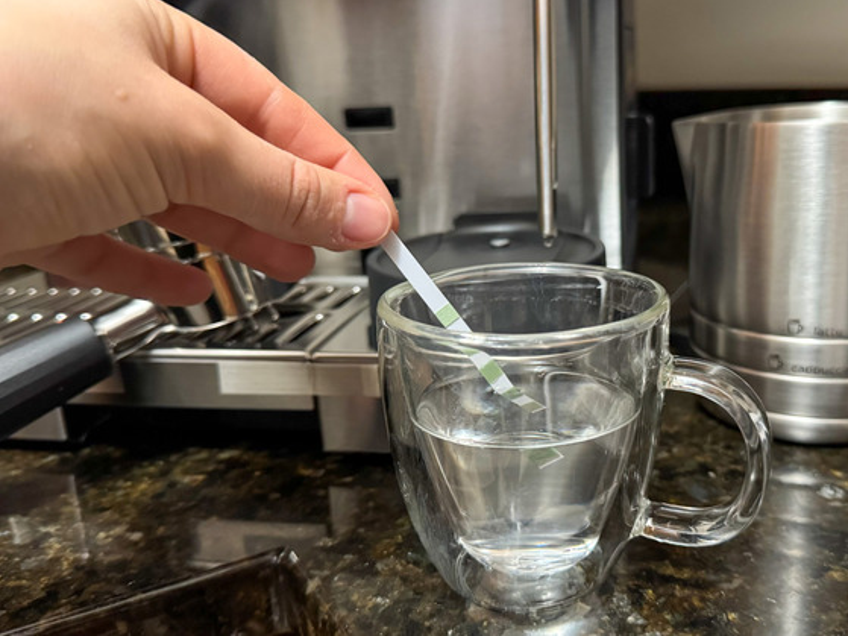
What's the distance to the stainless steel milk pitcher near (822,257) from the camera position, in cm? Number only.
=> 34.9
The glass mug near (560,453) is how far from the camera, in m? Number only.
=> 0.277
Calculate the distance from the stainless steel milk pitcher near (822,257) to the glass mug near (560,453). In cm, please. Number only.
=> 12.5
